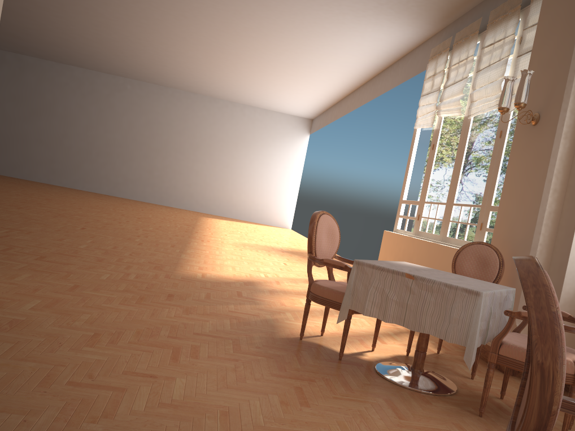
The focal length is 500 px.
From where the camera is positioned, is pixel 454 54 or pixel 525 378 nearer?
pixel 525 378

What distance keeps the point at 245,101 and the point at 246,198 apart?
11.0ft

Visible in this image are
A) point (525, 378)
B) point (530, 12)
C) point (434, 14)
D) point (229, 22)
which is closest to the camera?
point (525, 378)

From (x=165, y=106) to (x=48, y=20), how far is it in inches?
225

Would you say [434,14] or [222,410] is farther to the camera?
[434,14]

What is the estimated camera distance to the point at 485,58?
233 inches

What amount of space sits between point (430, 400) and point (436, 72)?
18.4 ft

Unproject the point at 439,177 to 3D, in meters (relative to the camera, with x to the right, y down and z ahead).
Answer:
(2.00, -0.49, 6.59)

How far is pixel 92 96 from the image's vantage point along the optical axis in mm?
16795

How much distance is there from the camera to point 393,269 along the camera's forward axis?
9.53ft

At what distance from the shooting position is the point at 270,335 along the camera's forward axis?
11.5 feet

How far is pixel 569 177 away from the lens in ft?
11.9

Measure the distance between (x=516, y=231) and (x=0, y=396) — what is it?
11.6 ft

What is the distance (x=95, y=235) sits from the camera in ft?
22.2

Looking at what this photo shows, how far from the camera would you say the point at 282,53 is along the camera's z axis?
10.6m

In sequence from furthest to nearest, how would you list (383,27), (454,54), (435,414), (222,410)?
(383,27), (454,54), (435,414), (222,410)

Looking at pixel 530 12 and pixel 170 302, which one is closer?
pixel 170 302

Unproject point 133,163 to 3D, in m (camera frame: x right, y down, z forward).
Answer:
(-5.24, -1.78, 17.09)

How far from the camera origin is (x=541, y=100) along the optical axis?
3.89 m

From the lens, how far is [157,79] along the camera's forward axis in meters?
16.2

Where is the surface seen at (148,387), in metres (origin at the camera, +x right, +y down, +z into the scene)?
(-0.63, 0.78, 2.25)

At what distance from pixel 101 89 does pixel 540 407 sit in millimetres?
17874

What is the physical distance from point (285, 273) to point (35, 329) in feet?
13.8
